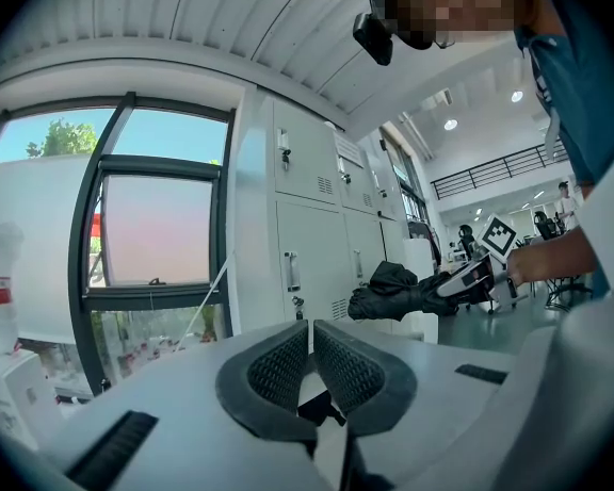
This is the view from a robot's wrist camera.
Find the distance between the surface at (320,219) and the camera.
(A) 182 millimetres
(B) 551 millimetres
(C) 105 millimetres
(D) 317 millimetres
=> (B) 551 millimetres
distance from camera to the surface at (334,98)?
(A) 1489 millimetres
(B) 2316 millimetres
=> (A) 1489 millimetres
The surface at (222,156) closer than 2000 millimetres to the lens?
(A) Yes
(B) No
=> (A) Yes
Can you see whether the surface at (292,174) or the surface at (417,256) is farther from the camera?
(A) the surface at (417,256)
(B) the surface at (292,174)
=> (A) the surface at (417,256)
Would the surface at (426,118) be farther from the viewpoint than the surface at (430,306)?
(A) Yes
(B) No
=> (A) Yes
